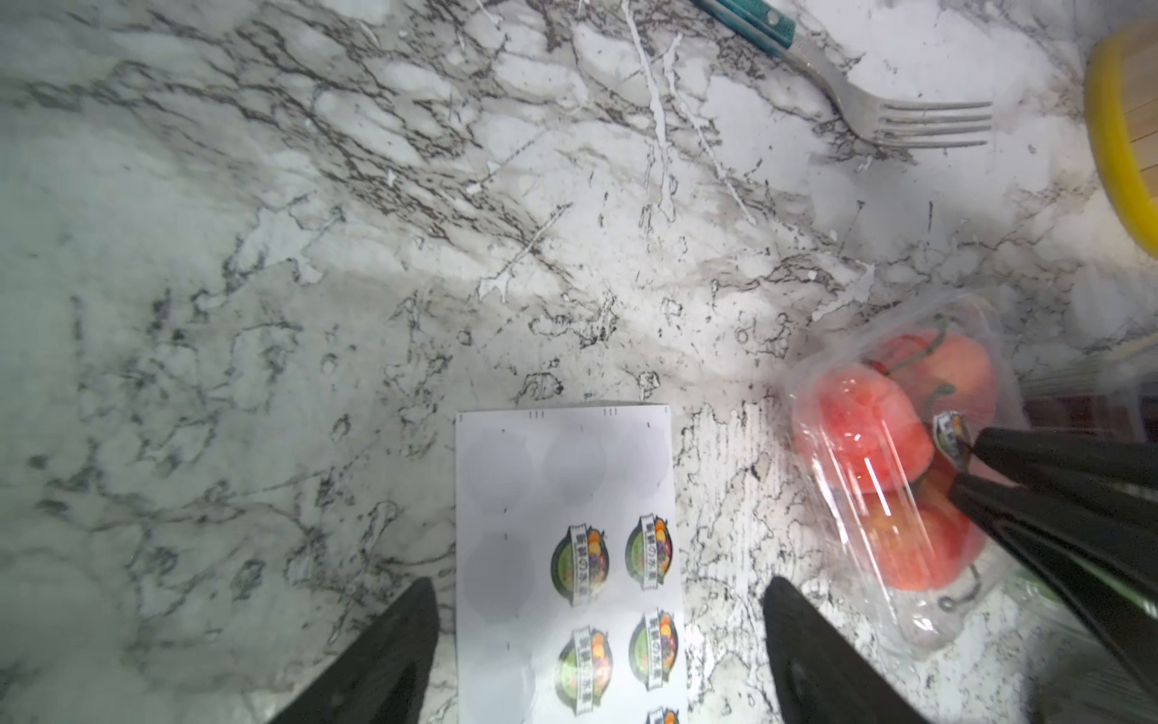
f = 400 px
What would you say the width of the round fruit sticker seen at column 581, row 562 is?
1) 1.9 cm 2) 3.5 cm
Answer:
1
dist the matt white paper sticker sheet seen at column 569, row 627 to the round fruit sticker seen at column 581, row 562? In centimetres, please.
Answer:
1.8 cm.
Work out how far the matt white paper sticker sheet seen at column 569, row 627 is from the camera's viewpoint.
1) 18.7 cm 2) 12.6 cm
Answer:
2
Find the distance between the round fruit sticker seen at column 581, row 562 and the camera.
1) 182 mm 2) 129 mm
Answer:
2
